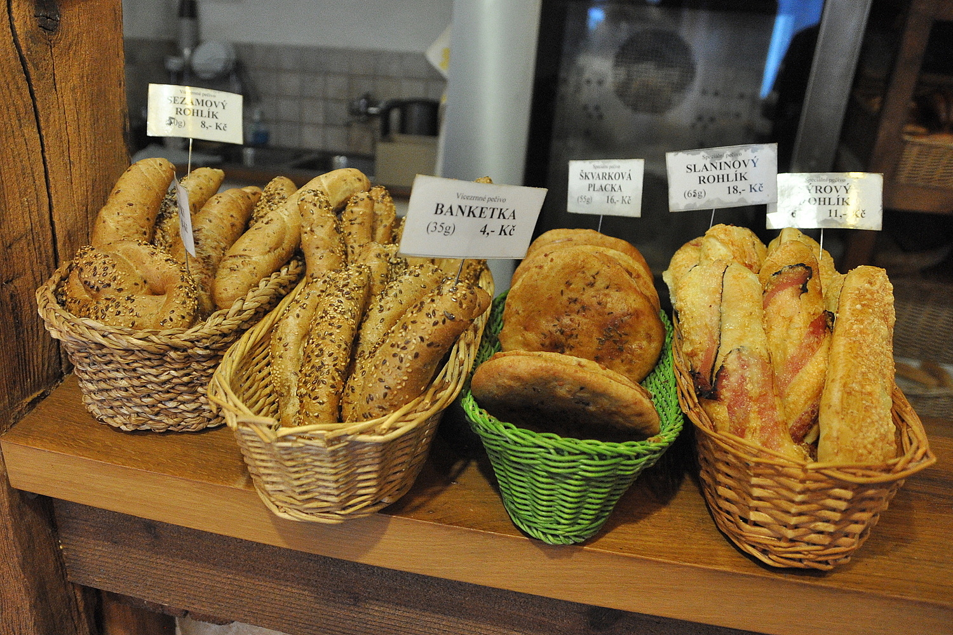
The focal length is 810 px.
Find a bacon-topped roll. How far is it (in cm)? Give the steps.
Location: (797, 333)
Endpoints: (789, 240), (804, 440)
Apparent span = √((804 - 789)² + (440 - 240)²) = 201 px
Physical span ≈ 17.2 cm
Distance = focal length × physical span / apparent span = 810 × 17.2 / 201 = 69.3 cm
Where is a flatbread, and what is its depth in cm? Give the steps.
Location: (564, 396)
Endpoints: (473, 377), (657, 417)
Apparent span = √((657 - 473)² + (417 - 377)²) = 188 px
Physical span ≈ 14.8 cm
Distance = focal length × physical span / apparent span = 810 × 14.8 / 188 = 63.8 cm
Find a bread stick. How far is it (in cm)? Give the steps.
Location: (859, 374)
Endpoints: (854, 461), (867, 266)
Apparent span = √((867 - 854)² + (461 - 266)²) = 195 px
Physical span ≈ 15.4 cm
Distance = focal length × physical span / apparent span = 810 × 15.4 / 195 = 64.0 cm
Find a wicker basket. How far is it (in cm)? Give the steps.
Location: (333, 448)
Endpoints: (236, 437), (436, 427)
Apparent span = √((436 - 236)² + (437 - 427)²) = 200 px
Physical span ≈ 15.7 cm
Distance = focal length × physical span / apparent span = 810 × 15.7 / 200 = 63.6 cm
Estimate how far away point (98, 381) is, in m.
0.73
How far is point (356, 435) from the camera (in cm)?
59.4
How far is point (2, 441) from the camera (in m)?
0.75
